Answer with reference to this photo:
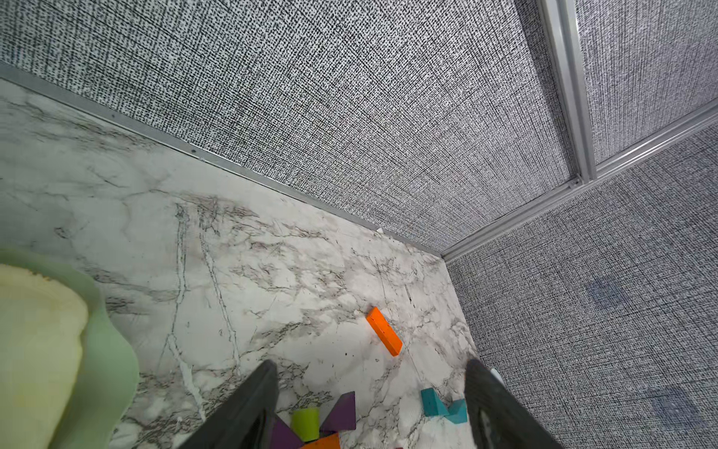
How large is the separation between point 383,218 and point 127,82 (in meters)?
0.52

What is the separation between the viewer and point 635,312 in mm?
573

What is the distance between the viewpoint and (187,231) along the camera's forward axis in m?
0.31

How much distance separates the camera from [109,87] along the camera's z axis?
308mm

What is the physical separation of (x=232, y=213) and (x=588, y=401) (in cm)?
84.8

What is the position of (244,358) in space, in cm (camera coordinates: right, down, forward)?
(-14.0, 14.1, 29.1)

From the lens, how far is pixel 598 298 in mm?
620

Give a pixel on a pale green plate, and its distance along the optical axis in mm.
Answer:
(113, 350), 179 mm

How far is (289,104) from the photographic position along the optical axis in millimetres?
385

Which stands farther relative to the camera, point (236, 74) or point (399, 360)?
point (399, 360)

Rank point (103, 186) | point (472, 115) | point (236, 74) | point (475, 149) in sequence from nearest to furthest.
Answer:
point (103, 186) < point (236, 74) < point (472, 115) < point (475, 149)

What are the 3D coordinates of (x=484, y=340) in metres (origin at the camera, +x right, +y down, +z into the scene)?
(0.358, 0.314, 0.755)

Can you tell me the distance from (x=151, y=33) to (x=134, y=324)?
296 mm

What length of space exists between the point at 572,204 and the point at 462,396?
1.860 feet

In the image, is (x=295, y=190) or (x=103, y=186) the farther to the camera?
(x=295, y=190)

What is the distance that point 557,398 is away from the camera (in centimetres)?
62.1

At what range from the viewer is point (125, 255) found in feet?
0.84

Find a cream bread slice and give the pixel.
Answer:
[38, 330]

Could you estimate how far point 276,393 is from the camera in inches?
3.81
